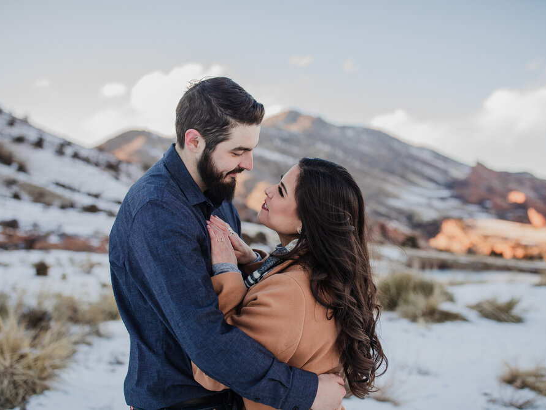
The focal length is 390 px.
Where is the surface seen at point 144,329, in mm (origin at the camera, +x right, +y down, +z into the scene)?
(-546, 526, 1657)

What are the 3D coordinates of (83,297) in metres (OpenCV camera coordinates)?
(-2.76, 1.35, 5.71)

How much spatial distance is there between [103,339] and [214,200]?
12.4ft

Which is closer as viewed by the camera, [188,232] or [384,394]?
[188,232]

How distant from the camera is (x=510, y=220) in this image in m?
29.4

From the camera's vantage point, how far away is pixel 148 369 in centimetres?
161

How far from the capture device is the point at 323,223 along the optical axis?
181 cm

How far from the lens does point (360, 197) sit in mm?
1932

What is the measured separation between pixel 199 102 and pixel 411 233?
22.2 meters

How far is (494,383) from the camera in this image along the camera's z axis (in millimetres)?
4272

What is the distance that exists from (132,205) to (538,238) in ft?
89.0

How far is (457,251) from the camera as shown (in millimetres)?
21129

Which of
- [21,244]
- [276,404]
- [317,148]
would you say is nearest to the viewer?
[276,404]

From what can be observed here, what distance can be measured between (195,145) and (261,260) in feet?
2.54

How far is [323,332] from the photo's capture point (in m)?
1.64

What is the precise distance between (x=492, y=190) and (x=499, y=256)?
82.2 ft

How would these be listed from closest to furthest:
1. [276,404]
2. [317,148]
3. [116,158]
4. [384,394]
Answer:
[276,404] < [384,394] < [116,158] < [317,148]

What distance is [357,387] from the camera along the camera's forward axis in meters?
1.99

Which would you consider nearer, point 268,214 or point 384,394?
point 268,214

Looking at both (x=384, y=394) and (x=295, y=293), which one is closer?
(x=295, y=293)

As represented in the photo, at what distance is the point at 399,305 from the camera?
269 inches

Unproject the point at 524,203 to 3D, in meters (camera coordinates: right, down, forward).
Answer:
(22.39, -0.11, 34.05)

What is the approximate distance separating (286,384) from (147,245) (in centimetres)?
76
